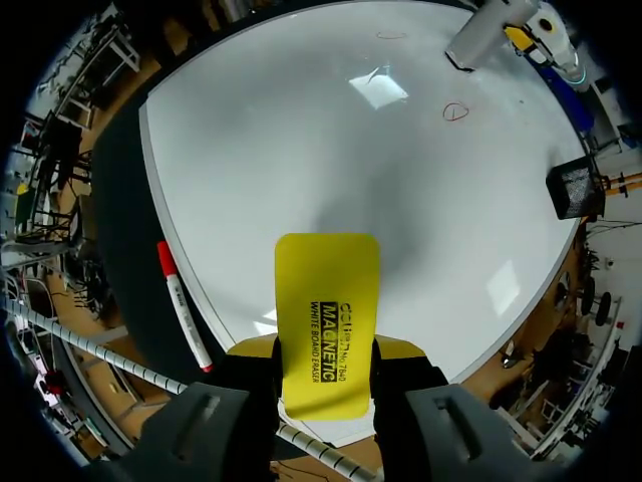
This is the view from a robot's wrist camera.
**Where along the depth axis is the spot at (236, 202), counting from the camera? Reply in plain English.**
Close to 179 mm.

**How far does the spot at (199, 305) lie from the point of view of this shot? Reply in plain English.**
That's 177 mm.

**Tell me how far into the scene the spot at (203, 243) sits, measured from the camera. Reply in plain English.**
That's 178 mm.

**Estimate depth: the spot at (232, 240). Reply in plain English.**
Close to 178 mm.

